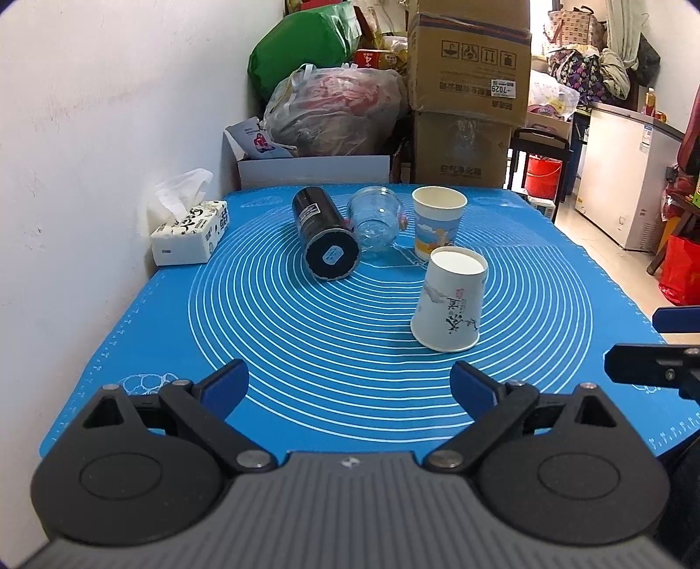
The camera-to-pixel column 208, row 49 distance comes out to 517 mm.
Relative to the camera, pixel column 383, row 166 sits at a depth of 706 mm.
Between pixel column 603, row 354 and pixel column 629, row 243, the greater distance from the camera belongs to pixel column 629, row 243.
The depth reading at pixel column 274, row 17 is 909 mm.
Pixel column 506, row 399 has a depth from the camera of 83 mm.
